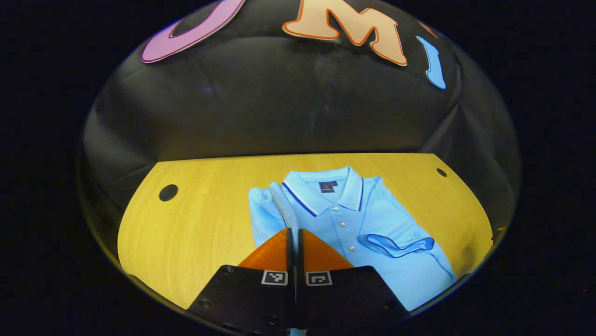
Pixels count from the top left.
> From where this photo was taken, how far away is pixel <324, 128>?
Depth: 335 mm.
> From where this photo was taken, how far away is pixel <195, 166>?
Depth: 305 mm.
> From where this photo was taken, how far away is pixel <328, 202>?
Depth: 252 mm.
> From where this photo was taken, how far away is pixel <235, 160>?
Depth: 339 mm.
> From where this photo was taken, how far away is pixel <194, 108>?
Depth: 236 mm.
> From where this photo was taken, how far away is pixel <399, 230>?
Depth: 195 mm.
